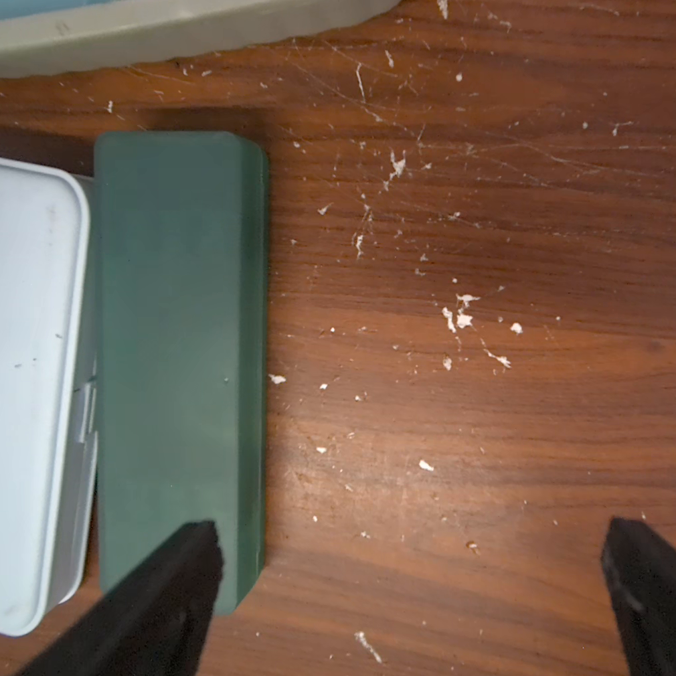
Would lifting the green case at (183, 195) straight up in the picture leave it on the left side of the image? yes
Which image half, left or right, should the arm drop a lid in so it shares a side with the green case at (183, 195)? left
